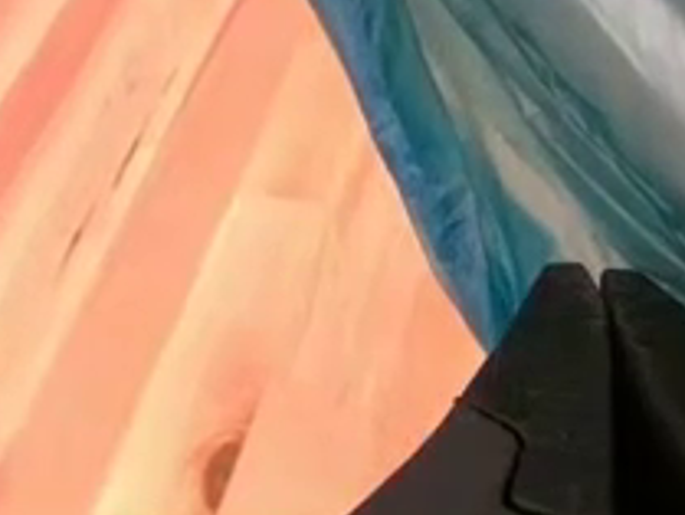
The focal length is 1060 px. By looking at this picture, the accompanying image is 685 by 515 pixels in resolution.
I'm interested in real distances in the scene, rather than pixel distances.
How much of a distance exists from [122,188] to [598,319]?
0.390 metres

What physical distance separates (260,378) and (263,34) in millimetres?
170

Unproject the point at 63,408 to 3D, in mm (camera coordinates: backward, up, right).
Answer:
(-416, -54, -99)

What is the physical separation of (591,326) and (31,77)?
0.463 metres

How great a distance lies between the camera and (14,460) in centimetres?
41.0

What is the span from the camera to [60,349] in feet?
1.408

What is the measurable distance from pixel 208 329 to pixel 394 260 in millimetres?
74

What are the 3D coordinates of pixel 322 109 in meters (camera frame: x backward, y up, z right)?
(-0.456, 0.063, -0.007)

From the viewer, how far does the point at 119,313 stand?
0.431m

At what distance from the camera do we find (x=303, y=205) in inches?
17.06

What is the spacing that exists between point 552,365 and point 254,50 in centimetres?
42.1

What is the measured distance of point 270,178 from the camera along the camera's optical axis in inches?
17.50

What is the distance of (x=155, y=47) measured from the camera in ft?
1.647

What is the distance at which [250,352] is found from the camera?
1.330ft

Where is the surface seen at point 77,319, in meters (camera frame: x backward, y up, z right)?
(-0.434, -0.023, -0.100)

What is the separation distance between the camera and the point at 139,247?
1.457 feet

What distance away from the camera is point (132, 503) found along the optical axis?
1.273 ft
